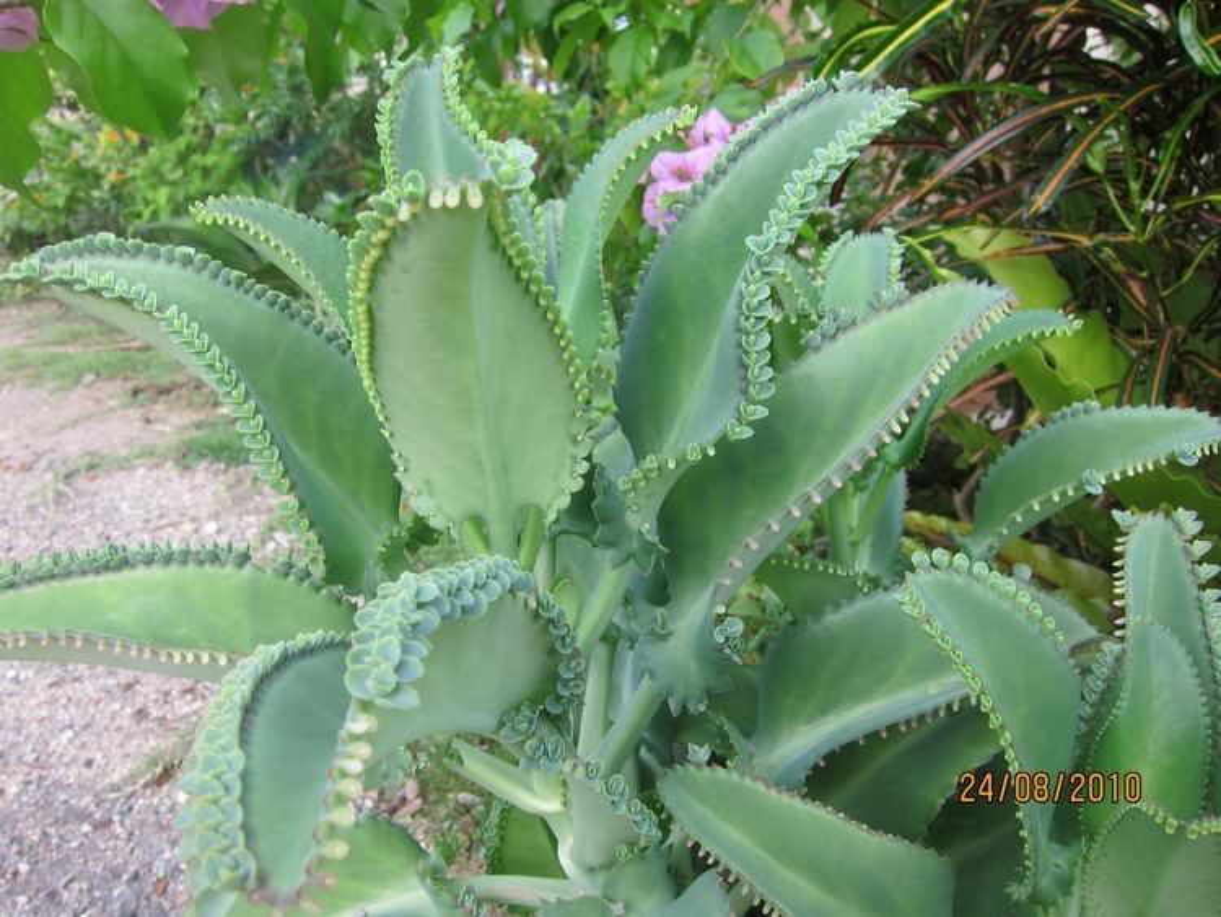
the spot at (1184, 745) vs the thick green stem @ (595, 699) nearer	spot at (1184, 745)
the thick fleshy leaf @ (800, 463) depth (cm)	55
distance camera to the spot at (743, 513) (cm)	56
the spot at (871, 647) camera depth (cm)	60
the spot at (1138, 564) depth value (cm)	58
